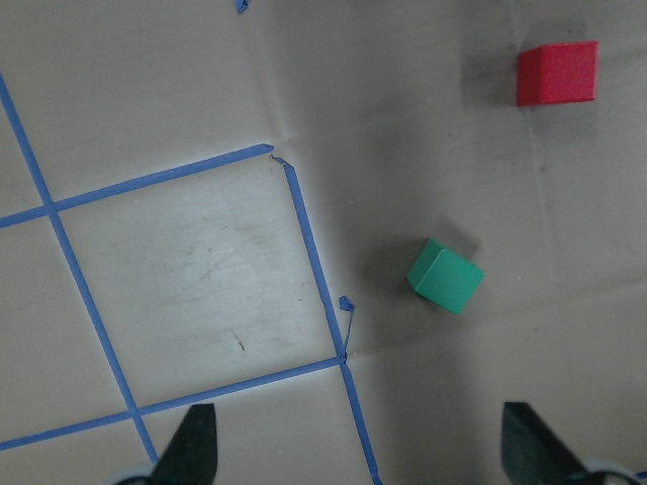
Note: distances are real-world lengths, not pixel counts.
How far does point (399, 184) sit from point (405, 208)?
25 millimetres

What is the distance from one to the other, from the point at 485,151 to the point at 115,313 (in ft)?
1.352

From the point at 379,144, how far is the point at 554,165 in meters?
0.176

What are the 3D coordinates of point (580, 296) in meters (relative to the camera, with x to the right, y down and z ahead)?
(0.271, 0.056, 0.499)

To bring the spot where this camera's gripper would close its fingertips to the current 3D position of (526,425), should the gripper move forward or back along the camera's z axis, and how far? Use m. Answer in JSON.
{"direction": "back", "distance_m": 0.032}

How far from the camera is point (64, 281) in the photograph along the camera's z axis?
481 mm

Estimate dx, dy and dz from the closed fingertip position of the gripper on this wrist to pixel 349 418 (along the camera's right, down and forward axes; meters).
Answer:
(0.013, 0.138, 0.366)

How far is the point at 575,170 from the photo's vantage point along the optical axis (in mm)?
467

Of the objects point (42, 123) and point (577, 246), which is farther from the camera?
point (577, 246)

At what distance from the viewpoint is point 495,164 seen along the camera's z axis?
18.27 inches

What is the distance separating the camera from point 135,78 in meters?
0.437

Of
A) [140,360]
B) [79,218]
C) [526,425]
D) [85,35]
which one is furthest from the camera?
[140,360]

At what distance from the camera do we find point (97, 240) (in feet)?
1.548

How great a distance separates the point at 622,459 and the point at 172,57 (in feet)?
2.165

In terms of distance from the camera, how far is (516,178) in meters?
0.468

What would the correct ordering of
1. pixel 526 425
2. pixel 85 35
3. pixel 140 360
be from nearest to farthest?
pixel 526 425
pixel 85 35
pixel 140 360

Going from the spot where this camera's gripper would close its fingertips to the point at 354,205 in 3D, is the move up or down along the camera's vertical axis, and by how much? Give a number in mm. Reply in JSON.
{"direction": "up", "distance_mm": 96}

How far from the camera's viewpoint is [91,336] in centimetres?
49.6

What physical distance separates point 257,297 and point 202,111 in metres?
0.193

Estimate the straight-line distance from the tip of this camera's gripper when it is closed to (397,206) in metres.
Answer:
0.331

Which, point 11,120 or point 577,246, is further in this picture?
point 577,246

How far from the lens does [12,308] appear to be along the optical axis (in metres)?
0.486

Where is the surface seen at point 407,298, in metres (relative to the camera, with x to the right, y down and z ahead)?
(0.086, 0.057, 0.495)

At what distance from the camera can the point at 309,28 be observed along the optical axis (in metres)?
0.431

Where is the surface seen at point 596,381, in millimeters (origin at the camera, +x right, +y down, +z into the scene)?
(303, 153, 523)

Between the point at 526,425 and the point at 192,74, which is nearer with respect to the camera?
the point at 526,425

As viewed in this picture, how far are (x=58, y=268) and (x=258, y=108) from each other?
0.856ft
